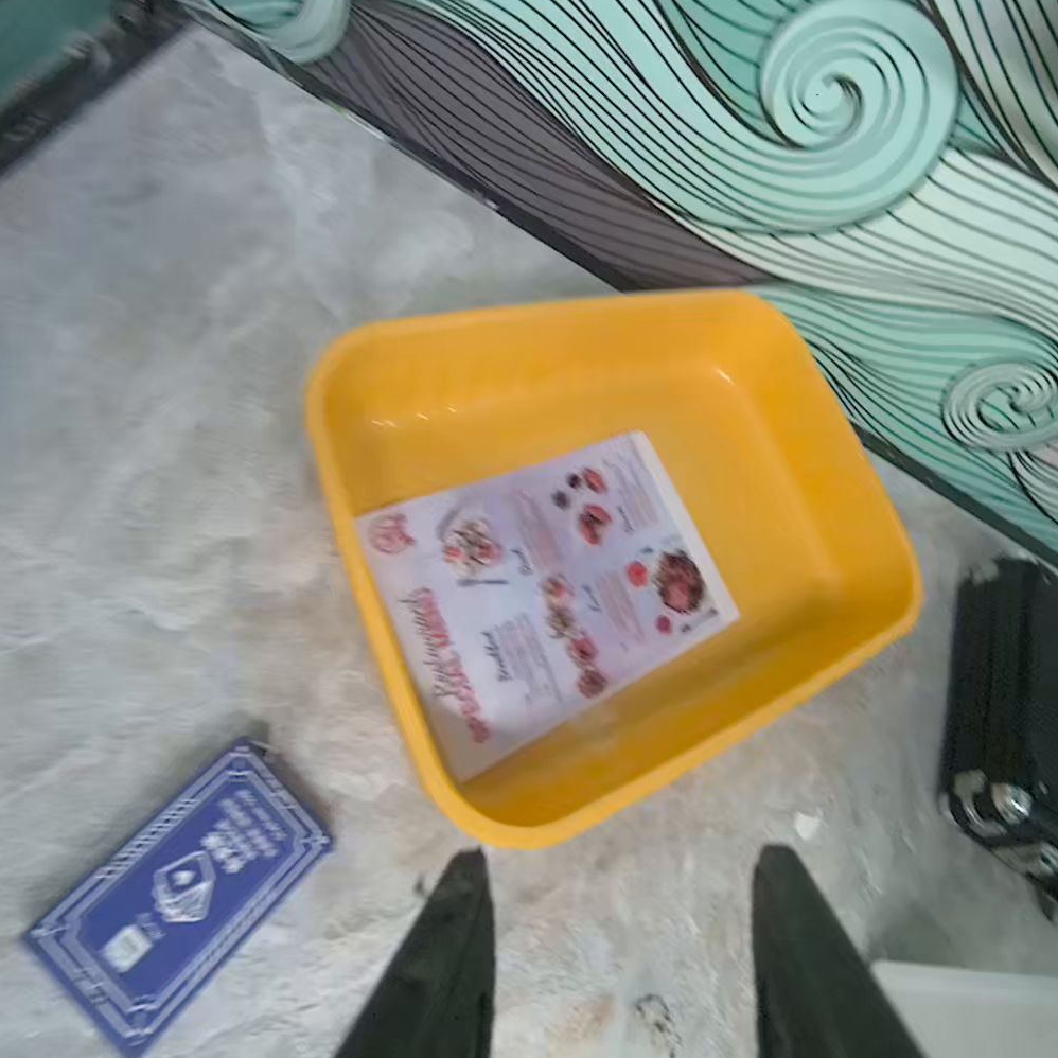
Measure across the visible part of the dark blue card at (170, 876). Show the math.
True size ≈ 5.8 cm
Opposite edges: (133, 836), (236, 948)
Size in the image = √((236 − 133)² + (948 − 836)²) = 152 px
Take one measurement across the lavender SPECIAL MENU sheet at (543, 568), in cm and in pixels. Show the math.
True size ≈ 13.8 cm
Opposite edges: (506, 474), (597, 701)
Size in the image = √((597 − 506)² + (701 − 474)²) = 245 px
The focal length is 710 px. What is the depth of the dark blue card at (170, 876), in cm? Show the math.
Distance from the camera = focal length × true size ÷ size in the image = 710 × 5.8 ÷ 152 = 27.1 cm
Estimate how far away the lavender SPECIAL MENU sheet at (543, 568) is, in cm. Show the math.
Distance from the camera = focal length × true size ÷ size in the image = 710 × 13.8 ÷ 245 = 40.0 cm
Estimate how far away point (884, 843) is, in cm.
45.7
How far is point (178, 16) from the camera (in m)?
0.50
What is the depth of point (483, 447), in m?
0.44
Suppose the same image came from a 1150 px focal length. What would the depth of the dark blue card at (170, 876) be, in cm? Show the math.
Distance from the camera = focal length × true size ÷ size in the image = 1150 × 5.8 ÷ 152 = 43.9 cm
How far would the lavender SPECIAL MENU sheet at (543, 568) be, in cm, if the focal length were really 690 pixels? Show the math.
Distance from the camera = focal length × true size ÷ size in the image = 690 × 13.8 ÷ 245 = 38.9 cm
